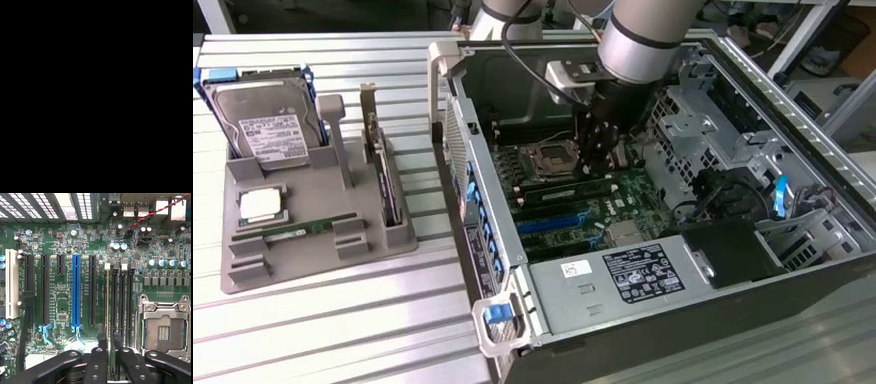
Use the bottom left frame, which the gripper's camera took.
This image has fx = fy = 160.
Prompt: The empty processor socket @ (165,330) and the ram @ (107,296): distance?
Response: 8.9 centimeters.

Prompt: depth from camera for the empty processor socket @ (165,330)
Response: 20.4 centimeters.

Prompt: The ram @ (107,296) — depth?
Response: 20.3 centimeters.

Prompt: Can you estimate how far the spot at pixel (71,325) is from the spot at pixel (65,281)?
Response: 5.9 centimeters.

